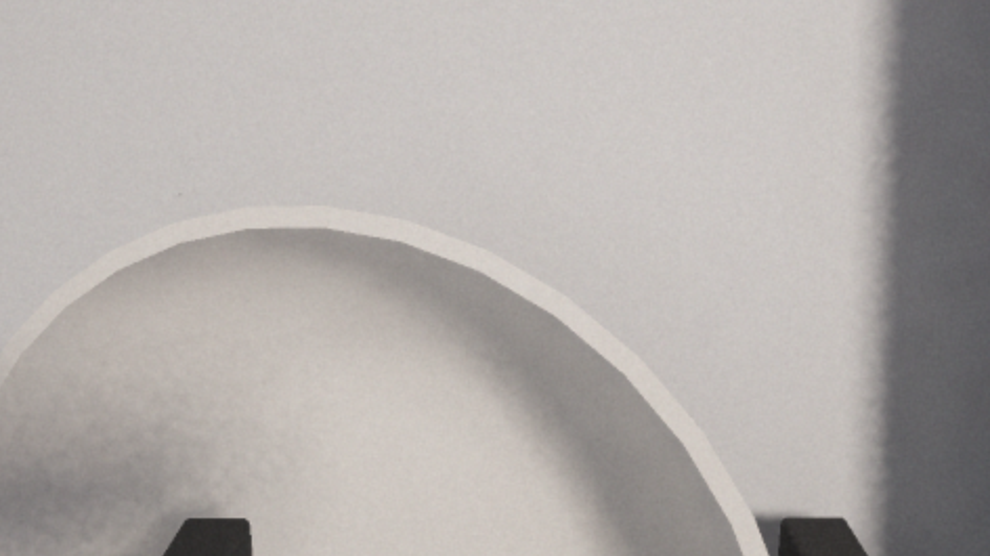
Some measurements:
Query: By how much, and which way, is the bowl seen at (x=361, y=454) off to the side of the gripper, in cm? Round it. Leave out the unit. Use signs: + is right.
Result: -3
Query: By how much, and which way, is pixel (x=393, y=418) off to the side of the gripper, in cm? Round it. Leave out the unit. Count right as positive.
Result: -2
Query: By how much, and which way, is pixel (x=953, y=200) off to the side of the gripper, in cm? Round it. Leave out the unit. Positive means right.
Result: 7
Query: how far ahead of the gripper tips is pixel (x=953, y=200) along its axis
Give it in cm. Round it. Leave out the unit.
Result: 1
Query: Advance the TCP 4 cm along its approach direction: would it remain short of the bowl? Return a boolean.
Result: False
